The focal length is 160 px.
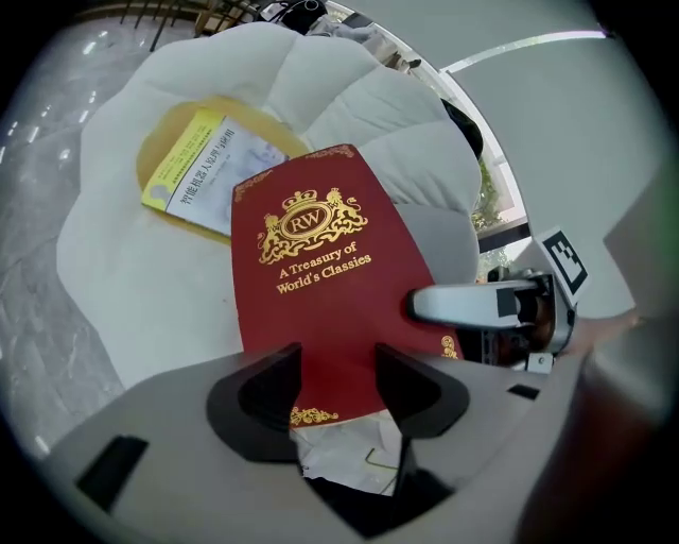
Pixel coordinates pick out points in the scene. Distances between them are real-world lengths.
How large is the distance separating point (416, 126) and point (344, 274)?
38.8cm

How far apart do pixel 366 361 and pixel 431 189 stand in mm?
325

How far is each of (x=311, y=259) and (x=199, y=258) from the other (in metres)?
0.171

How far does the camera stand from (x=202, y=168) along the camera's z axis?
17.2 centimetres

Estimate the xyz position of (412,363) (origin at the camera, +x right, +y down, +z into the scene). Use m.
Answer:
(0.033, 0.042, 0.062)

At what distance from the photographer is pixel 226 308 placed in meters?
0.167

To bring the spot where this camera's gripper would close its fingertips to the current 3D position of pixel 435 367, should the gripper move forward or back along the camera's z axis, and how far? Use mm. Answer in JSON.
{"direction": "back", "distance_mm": 55}

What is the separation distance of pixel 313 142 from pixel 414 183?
27.0 cm

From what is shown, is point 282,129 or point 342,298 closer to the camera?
point 342,298

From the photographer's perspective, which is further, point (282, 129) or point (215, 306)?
point (282, 129)

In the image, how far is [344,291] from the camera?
0.349ft

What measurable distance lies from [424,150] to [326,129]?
0.241 metres

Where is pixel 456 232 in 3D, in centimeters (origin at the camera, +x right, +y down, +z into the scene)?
(24.0, -7.5, 27.8)

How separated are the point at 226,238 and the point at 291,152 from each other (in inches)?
9.41

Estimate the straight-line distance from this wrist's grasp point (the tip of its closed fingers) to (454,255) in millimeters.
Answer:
289

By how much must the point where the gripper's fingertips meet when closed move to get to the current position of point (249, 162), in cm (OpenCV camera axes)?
(-15.6, -23.3, 10.9)

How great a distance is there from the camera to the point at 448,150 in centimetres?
25.5

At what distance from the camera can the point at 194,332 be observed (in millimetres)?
138

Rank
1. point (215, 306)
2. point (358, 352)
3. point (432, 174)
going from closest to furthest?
point (358, 352)
point (215, 306)
point (432, 174)

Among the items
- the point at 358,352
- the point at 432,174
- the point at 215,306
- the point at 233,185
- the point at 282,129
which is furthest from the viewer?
the point at 282,129

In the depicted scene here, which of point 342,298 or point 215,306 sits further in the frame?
point 215,306

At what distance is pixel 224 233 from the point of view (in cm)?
19.9

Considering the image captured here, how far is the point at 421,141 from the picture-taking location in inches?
10.41

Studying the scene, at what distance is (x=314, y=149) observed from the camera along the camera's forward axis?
349mm

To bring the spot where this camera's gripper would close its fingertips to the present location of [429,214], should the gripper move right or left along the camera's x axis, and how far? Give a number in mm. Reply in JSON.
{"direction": "right", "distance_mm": 169}

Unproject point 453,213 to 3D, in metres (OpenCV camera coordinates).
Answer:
(0.231, -0.112, 0.272)

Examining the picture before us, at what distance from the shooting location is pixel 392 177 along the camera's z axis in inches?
11.65
